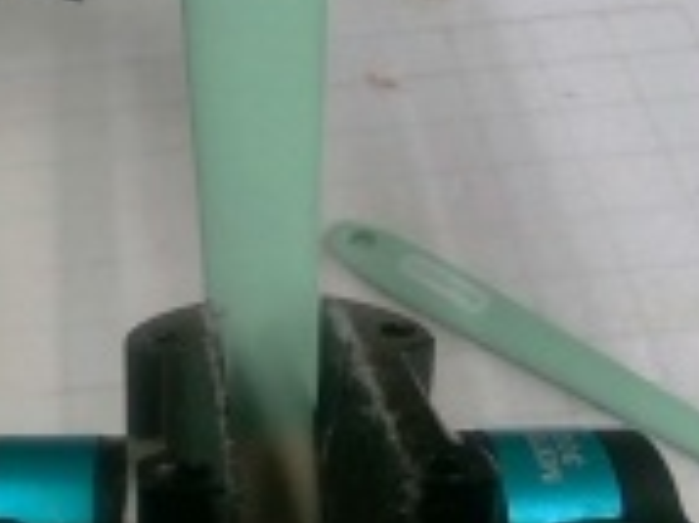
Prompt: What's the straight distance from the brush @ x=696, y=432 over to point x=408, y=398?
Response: 179 mm

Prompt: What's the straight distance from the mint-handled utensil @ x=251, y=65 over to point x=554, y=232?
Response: 199 mm

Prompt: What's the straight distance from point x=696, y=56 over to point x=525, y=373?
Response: 128 mm

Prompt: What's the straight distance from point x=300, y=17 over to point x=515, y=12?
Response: 253 mm

